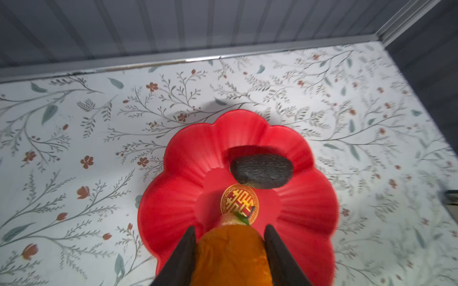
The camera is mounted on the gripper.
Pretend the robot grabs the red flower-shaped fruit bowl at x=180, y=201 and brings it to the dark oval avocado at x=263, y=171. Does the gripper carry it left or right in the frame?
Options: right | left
right
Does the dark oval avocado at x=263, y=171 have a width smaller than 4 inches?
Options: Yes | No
Yes
